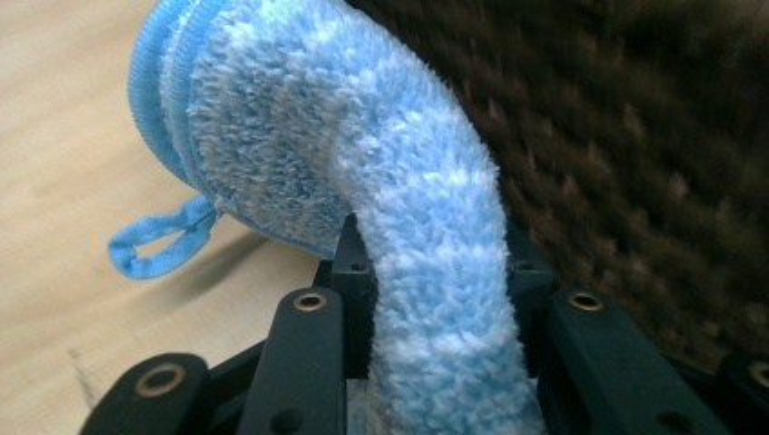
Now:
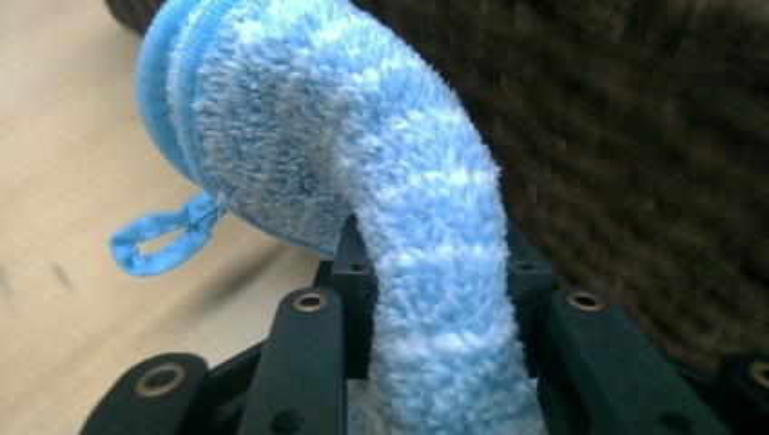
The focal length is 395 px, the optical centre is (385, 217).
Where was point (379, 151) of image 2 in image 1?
moved
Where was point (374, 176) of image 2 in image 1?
moved
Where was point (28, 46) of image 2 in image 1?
[113, 67]
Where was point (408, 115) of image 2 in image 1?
moved
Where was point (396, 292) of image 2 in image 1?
moved
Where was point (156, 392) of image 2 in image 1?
on the gripper
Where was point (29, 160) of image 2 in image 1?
[120, 226]
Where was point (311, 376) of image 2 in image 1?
on the gripper
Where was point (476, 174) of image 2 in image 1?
moved
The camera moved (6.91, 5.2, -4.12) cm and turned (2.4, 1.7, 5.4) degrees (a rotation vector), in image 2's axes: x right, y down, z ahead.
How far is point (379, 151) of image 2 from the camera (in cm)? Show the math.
In image 1: it moved, so can't triangulate
Depth by eye ≈ 7.4 cm
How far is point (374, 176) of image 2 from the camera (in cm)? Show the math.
In image 1: it moved, so can't triangulate
Depth by eye ≈ 7.4 cm
